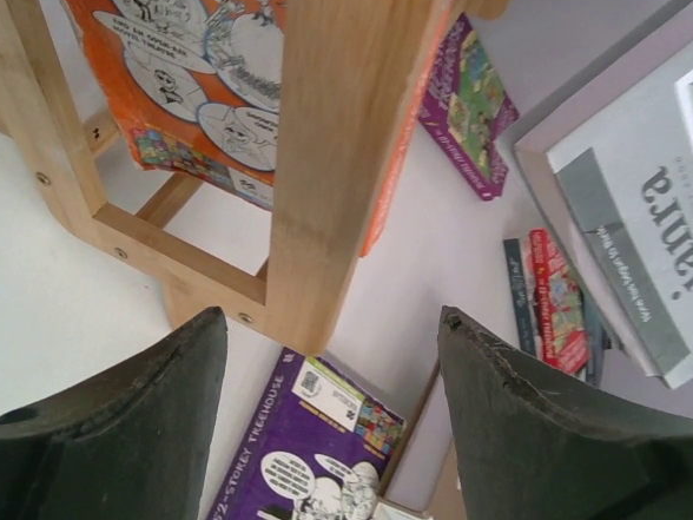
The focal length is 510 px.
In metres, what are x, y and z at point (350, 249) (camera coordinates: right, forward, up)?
(0.001, 0.160, 0.003)

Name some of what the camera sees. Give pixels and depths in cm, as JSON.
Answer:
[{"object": "wooden shelf", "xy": [330, 150], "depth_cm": 13.2}]

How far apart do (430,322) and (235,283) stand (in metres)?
0.319

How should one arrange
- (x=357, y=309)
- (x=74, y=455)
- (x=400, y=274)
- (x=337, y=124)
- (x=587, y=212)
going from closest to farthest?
(x=74, y=455), (x=337, y=124), (x=587, y=212), (x=357, y=309), (x=400, y=274)

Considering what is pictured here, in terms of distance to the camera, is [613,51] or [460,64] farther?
[460,64]

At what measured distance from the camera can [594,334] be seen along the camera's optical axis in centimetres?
77.9

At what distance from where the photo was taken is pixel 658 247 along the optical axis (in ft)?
0.754

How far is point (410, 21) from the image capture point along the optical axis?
97 millimetres

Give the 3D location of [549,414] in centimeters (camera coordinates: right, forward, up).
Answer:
(2.9, 7.4, -2.2)

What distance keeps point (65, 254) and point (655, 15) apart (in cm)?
29.9

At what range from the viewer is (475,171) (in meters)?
0.566

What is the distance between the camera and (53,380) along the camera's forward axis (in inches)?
9.66

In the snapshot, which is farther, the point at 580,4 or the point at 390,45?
the point at 580,4

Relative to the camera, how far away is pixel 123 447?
76mm

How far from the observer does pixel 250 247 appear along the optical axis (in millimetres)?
344

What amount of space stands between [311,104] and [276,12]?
3.9cm

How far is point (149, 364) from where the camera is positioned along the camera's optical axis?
0.099m

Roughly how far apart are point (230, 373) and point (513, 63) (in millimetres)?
475
